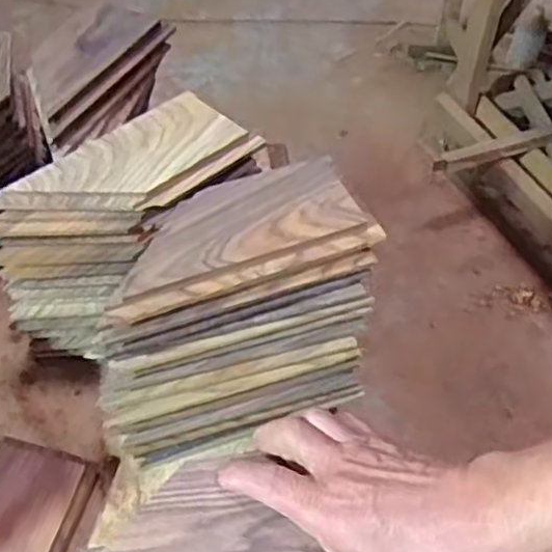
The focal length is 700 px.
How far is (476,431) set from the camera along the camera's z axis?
1.314m

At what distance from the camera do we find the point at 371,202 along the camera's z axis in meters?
1.803

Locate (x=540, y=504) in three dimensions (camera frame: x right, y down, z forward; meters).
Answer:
(0.132, 0.114, 0.346)

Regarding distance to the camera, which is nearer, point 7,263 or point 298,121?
point 7,263

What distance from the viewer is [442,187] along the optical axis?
1.919 m

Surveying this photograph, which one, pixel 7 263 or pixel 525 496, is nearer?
pixel 525 496

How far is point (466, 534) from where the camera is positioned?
0.355 meters

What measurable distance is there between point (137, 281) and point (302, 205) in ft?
0.428

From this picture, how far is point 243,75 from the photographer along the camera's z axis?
216.8cm

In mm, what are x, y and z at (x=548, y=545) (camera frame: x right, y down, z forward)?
(136, 135, 345)

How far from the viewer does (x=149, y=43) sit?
0.655 m

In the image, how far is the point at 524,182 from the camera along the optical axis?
1650 mm

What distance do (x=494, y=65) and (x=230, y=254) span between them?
83.52 inches

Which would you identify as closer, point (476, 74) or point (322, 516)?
point (322, 516)

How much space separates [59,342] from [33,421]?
70 mm

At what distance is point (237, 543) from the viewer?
39.2cm

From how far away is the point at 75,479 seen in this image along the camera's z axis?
529 mm

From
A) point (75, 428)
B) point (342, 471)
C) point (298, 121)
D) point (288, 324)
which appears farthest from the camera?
point (298, 121)

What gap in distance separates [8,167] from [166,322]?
0.929 ft

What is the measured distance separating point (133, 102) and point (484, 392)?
1.078m

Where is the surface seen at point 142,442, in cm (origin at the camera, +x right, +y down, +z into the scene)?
(-10.5, 13.1, 54.5)

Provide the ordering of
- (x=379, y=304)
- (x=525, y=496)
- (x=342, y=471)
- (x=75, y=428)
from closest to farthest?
(x=525, y=496), (x=342, y=471), (x=75, y=428), (x=379, y=304)

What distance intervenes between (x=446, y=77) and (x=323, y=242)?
6.164ft
